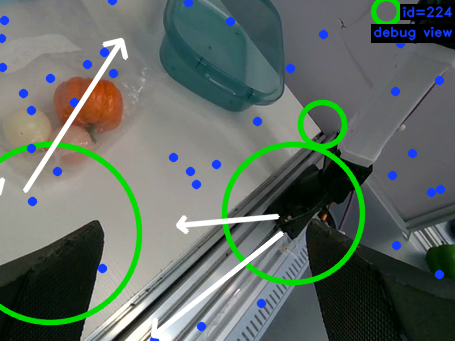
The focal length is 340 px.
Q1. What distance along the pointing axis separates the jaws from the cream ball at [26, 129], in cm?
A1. 20.8 centimeters

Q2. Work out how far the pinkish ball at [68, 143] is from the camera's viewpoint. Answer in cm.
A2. 38.9 centimeters

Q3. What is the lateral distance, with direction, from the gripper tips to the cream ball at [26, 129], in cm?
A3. Left: 20.2 centimeters

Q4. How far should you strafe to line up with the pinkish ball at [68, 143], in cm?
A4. Left: 15.8 centimeters

